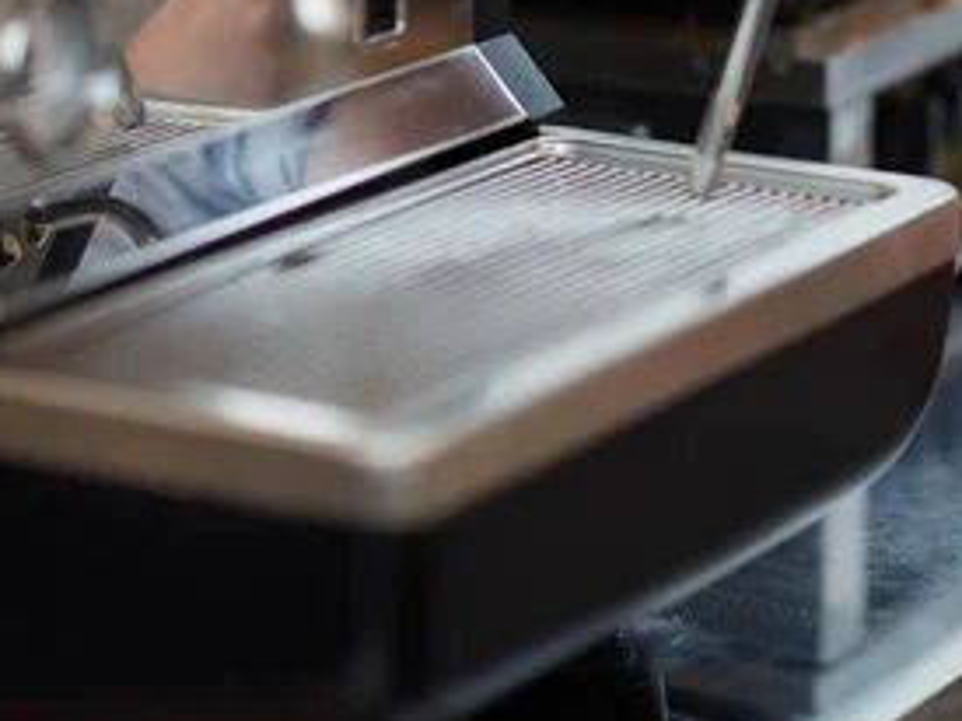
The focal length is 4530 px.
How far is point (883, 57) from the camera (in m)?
2.209
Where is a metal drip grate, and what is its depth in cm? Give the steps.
Position in the image: (449, 285)
Edge pixels: (15, 355), (876, 194)
Apparent span = √((876 − 15)² + (355 − 194)²) = 876 px
Real span ≈ 32.3 cm
Distance from the camera = focal length × real span ÷ apparent span = 4530 × 32.3 ÷ 876 = 167.0 cm
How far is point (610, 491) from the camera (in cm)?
155.1
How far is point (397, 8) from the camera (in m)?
1.853
